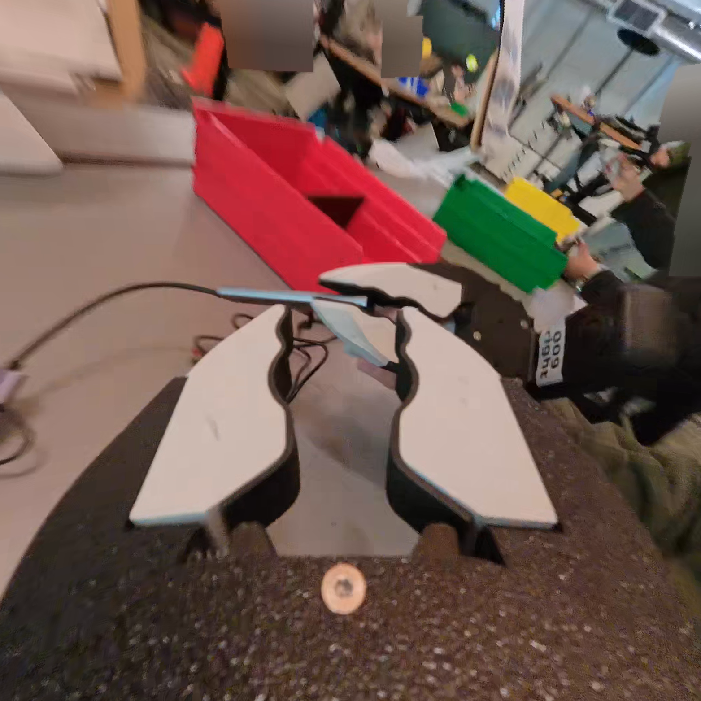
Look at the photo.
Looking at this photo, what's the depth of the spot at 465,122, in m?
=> 3.731 metres
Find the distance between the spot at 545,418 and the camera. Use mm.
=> 82 millimetres
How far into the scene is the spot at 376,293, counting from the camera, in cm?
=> 21.3 centimetres
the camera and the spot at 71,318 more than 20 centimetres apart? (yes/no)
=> Yes
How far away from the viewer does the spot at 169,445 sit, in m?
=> 0.074 metres
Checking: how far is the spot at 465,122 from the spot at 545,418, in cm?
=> 452.3 centimetres
